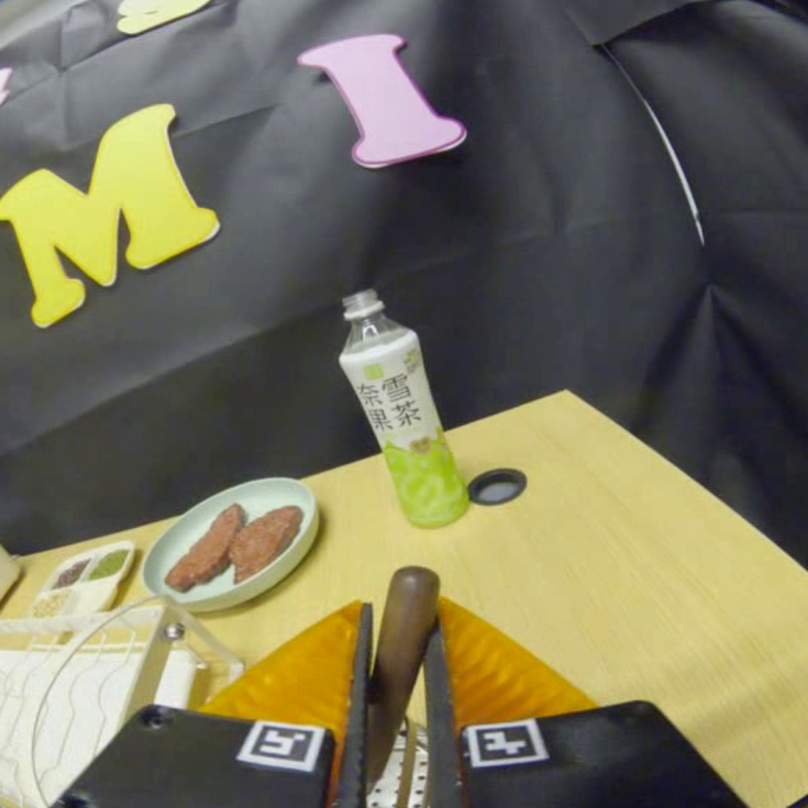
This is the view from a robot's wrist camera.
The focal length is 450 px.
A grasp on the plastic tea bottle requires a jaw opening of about 5.0 centimetres.
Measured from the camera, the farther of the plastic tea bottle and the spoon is the plastic tea bottle.
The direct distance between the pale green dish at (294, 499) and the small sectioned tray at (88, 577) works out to 30.5 centimetres.
